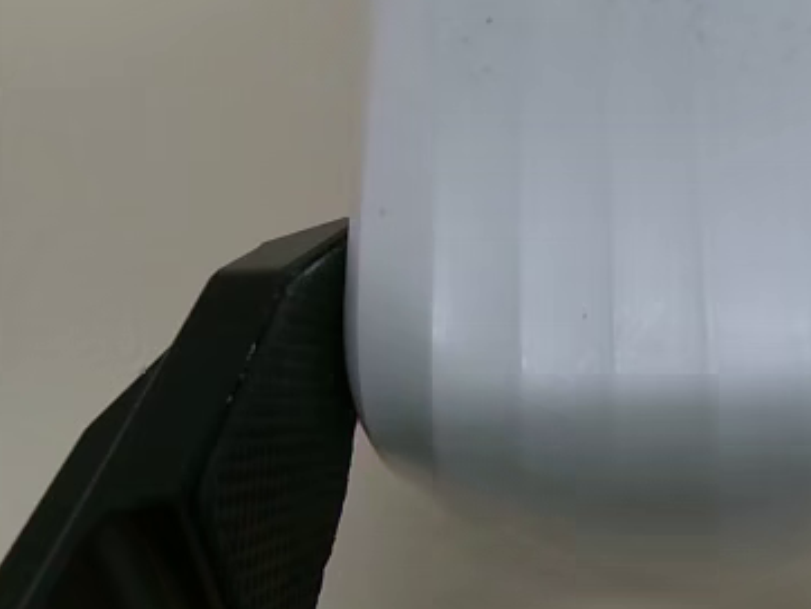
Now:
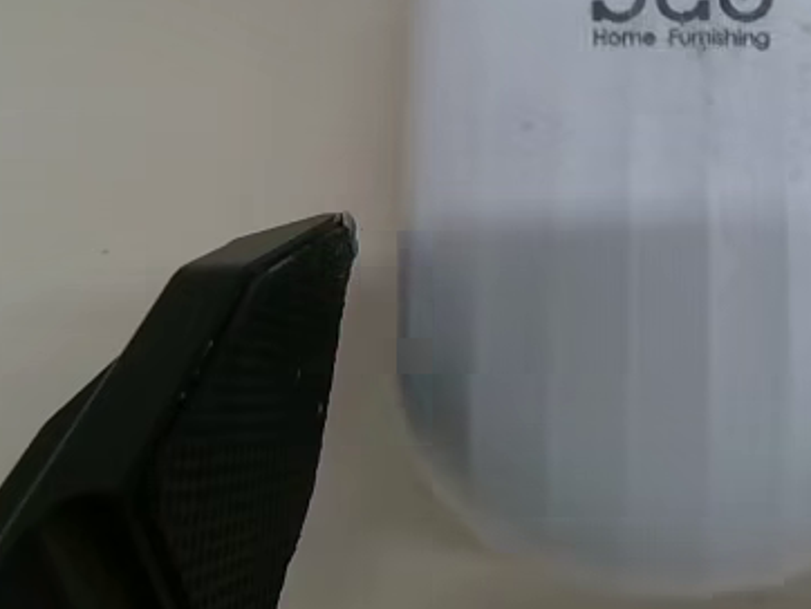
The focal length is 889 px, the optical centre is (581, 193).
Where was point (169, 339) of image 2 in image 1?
on the gripper
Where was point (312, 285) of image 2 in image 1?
on the gripper
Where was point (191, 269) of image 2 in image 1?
on the gripper
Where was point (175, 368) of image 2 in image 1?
on the gripper
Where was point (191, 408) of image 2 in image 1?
on the gripper
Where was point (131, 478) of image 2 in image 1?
on the gripper
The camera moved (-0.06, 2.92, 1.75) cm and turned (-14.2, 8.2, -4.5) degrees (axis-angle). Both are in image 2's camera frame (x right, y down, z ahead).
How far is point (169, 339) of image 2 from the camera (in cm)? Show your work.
In image 1: it moves with the camera, so can't triangulate
Estimated depth: about 6.8 cm
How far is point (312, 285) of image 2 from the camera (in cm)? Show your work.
In image 1: it moves with the camera, so can't triangulate
Estimated depth: about 8.9 cm
